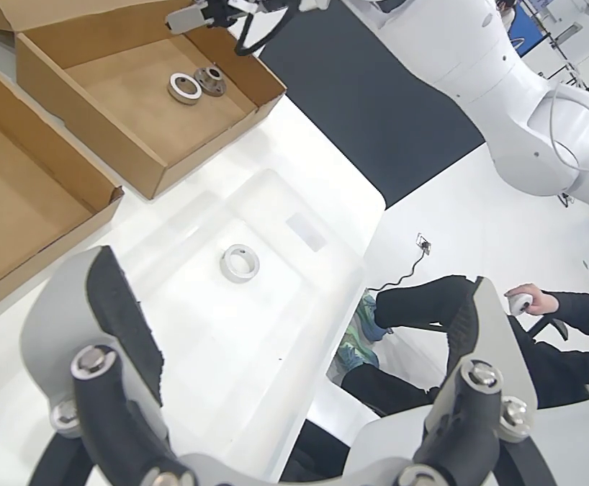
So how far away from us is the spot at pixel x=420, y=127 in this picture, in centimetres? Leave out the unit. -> 113.1
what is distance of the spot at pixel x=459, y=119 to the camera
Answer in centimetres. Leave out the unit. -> 106.9
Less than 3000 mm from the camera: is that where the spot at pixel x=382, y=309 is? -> yes
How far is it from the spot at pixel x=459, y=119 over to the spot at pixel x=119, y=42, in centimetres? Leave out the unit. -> 95.7
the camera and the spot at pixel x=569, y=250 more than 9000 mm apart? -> no
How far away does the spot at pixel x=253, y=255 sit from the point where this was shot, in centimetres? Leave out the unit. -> 46.5
